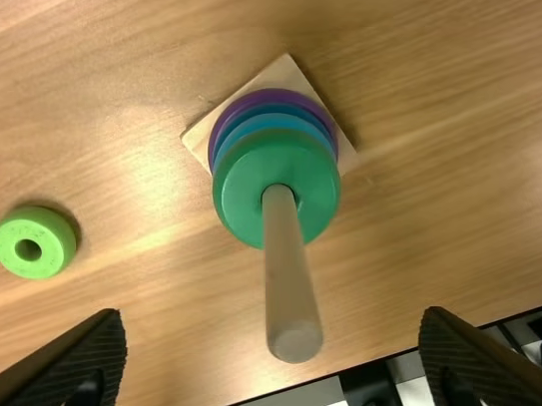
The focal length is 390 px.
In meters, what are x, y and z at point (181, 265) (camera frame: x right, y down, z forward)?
(-0.069, 0.048, 0.299)

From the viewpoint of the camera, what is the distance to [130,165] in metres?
0.266

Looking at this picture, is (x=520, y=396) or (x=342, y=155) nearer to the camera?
(x=520, y=396)

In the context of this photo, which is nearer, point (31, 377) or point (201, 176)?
point (31, 377)

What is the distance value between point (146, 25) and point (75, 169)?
0.352ft

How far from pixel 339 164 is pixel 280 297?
0.548ft

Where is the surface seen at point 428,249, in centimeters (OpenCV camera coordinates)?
(12.3, 3.7, 30.4)

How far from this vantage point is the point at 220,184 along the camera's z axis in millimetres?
174

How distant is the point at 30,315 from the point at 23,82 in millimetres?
185

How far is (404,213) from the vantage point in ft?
0.953

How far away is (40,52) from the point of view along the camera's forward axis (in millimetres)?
235

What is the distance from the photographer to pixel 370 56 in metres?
0.245

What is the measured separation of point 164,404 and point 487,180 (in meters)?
0.333

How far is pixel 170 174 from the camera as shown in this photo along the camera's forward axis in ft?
0.884

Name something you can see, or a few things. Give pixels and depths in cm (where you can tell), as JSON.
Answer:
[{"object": "light green ring", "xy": [51, 243]}, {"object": "dark green ring", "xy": [237, 193]}, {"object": "pale peg", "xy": [292, 282], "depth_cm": 10.9}, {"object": "purple ring", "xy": [264, 96]}]

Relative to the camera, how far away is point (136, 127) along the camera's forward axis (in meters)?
0.255

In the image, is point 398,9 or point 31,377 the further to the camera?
point 398,9

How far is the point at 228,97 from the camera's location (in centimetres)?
25.1
